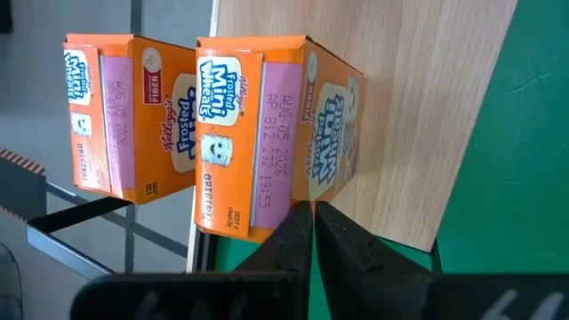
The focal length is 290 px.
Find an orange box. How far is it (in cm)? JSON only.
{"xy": [129, 71], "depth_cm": 11.2}
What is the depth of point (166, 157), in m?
0.133
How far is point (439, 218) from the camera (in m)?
0.190
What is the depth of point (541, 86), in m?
0.190
